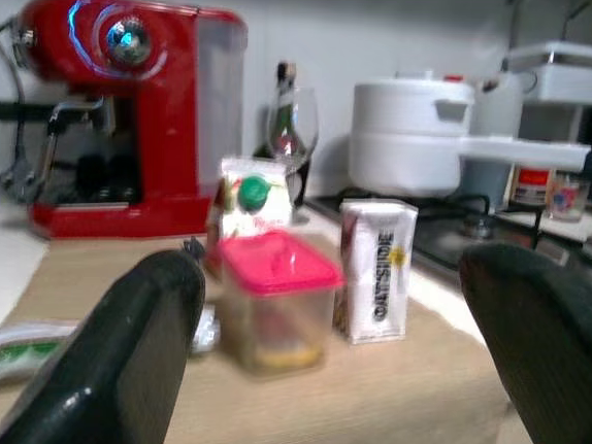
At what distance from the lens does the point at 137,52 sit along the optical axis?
0.44 metres

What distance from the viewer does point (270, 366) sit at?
0.25m

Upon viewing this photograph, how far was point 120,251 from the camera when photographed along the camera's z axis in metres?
0.43

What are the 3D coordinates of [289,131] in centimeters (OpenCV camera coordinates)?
(-1.0, -13.5, 62.5)

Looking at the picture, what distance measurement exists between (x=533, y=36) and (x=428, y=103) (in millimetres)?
527

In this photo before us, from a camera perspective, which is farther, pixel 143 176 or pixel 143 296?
pixel 143 176

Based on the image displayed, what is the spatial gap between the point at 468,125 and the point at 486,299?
0.58 m

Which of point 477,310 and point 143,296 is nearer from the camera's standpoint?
point 143,296

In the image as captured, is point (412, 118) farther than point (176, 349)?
Yes

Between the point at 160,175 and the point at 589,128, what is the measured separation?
97.0 centimetres

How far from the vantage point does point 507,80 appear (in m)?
0.71

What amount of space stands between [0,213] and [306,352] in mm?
493

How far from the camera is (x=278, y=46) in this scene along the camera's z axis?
698mm

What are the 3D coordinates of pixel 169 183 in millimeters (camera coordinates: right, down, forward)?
(-146, -44, 486)

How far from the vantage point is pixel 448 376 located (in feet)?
0.84

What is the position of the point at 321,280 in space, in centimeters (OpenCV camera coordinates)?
(1.5, 3.4, 23.8)

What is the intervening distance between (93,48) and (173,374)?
43.8cm

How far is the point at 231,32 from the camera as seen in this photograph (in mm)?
483

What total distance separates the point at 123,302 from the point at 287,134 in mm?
573

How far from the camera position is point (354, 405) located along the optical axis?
23.0cm

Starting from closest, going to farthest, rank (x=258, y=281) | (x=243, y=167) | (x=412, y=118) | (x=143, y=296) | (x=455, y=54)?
(x=143, y=296) < (x=258, y=281) < (x=243, y=167) < (x=412, y=118) < (x=455, y=54)

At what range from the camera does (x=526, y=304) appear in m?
0.07

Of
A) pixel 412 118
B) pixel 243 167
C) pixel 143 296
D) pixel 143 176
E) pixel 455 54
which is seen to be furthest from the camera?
pixel 455 54
